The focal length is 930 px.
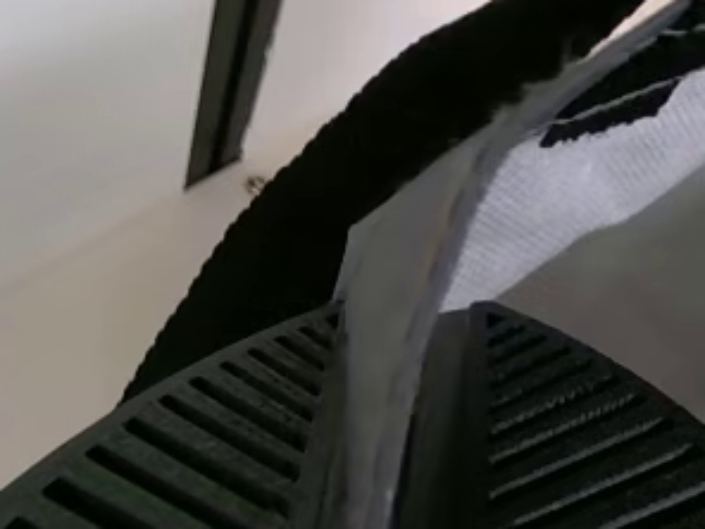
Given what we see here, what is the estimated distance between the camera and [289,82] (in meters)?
0.50

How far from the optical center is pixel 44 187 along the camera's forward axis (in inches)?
16.50

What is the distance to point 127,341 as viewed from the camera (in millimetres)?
465

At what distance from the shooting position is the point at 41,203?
43.0 centimetres

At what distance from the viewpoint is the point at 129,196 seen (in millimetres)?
480

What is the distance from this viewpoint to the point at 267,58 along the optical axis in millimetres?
467

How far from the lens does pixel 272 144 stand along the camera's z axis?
0.54 meters

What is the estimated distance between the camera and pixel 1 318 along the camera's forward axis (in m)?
0.46
